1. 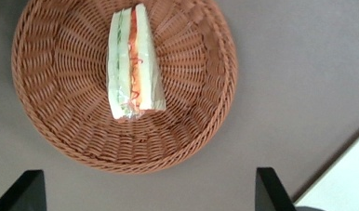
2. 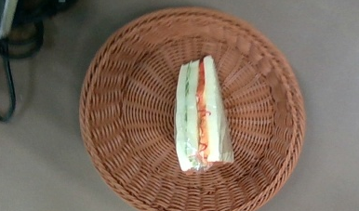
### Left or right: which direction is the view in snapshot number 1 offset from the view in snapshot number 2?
Right

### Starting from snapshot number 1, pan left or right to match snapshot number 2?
Left

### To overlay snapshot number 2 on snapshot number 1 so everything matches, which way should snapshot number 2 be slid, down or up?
Up

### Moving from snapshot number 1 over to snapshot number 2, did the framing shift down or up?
Up

